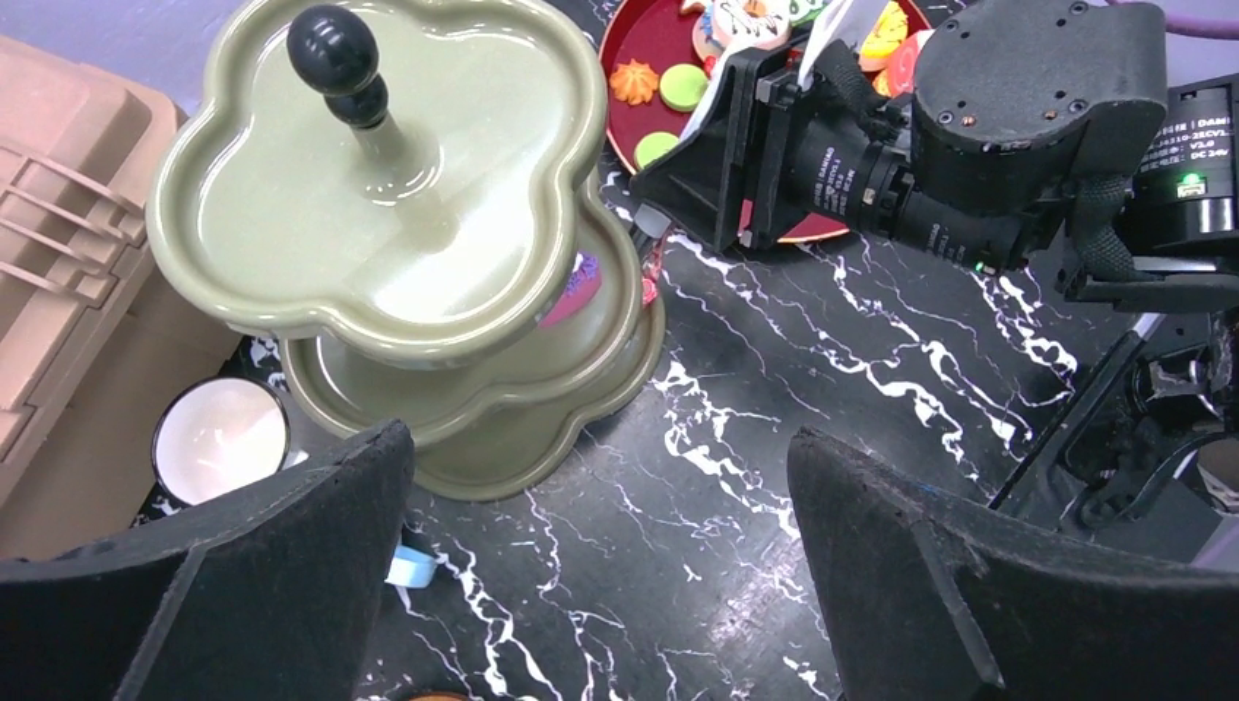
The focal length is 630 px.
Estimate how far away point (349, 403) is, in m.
0.363
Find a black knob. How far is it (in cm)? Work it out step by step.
Pixel: (333, 50)
Endpoints: (315, 89), (373, 38)
Apparent size = √((373 − 315)² + (89 − 38)²) = 77 px
Actual size ≈ 2.7 cm
Distance = focal length × actual size / apparent size = 630 × 2.7 / 77 = 22.1 cm
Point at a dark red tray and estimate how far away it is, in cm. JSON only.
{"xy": [647, 37], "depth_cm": 57.5}
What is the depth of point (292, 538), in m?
0.092
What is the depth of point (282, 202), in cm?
27.2
